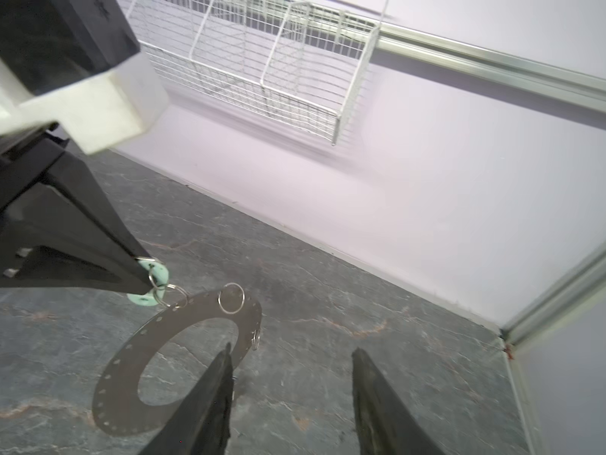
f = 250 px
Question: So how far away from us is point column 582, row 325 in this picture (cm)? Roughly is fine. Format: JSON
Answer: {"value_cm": 47}

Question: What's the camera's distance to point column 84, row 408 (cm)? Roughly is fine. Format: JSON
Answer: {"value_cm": 28}

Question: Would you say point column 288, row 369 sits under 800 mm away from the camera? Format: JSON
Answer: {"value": true}

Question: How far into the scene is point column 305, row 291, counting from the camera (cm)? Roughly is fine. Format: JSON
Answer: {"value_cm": 49}

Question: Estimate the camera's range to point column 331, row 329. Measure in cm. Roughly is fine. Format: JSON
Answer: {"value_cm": 44}

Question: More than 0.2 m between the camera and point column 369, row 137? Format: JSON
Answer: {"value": true}

